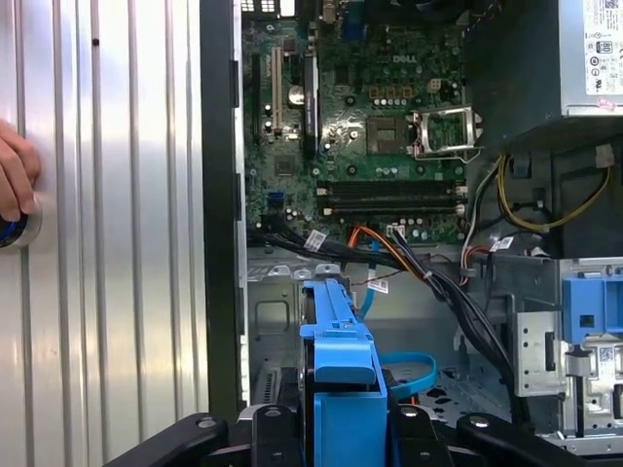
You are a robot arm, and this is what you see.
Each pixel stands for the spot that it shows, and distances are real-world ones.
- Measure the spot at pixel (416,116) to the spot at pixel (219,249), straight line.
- My estimate is 27.8 centimeters.
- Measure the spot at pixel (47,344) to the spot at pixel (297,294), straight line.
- My estimate is 27.5 centimeters.
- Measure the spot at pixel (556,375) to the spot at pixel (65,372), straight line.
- My estimate is 46.6 centimeters.
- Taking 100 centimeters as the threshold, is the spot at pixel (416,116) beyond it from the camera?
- No
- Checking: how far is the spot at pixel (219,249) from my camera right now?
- The spot at pixel (219,249) sits about 25.0 centimeters away.
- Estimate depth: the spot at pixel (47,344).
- Depth: 41.2 centimeters.
